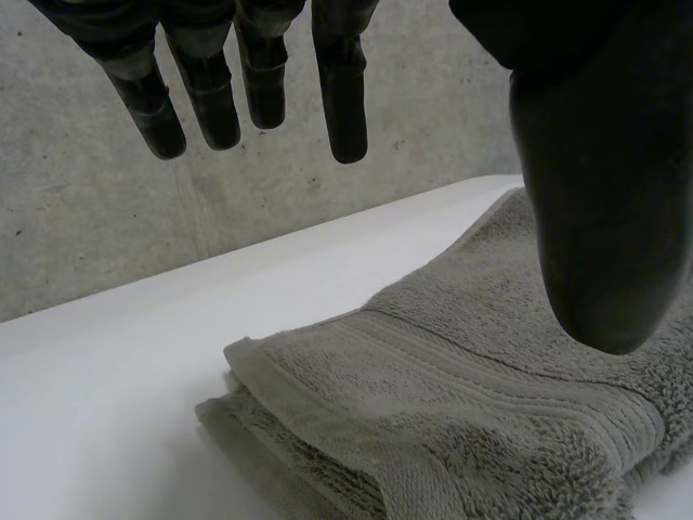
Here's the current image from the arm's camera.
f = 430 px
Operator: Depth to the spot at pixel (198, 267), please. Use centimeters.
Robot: 60.8 centimeters
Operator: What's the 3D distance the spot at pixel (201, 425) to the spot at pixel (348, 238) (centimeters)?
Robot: 40.0 centimeters
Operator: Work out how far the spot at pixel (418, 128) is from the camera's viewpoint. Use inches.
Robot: 33.7 inches
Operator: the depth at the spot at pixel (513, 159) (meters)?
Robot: 1.048 meters
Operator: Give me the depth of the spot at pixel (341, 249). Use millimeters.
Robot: 630 millimeters
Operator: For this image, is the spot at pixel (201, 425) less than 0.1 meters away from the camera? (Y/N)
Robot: N
